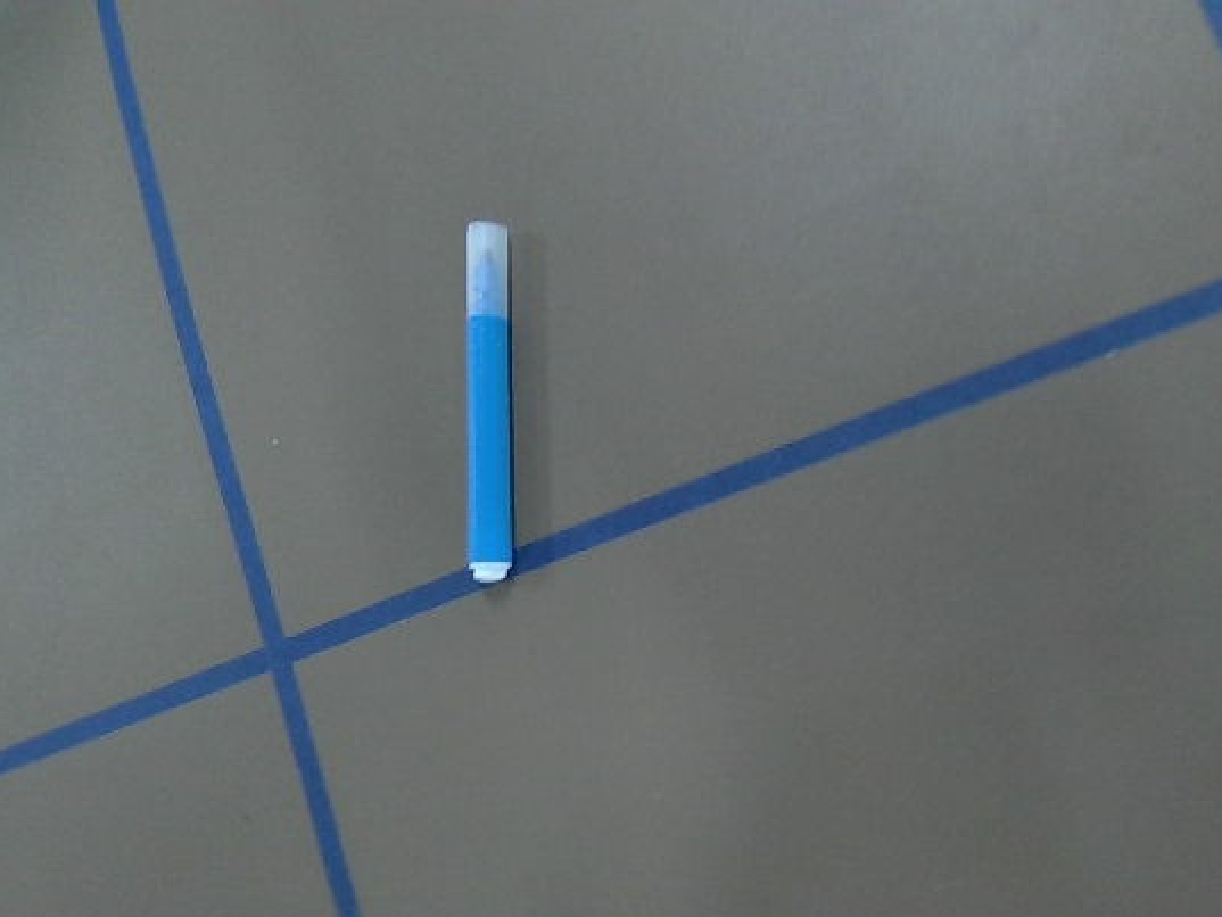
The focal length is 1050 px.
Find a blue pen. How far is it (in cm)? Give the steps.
Position in the image: (488, 240)
Endpoints: (487, 224), (491, 581)
Span in the image = √((491 − 487)² + (581 − 224)²) = 357 px
Physical span ≈ 13.2 cm
Distance = focal length × physical span / span in the image = 1050 × 13.2 / 357 = 38.8 cm
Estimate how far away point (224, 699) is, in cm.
42.1
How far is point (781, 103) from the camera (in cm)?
36.9
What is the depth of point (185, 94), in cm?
44.6
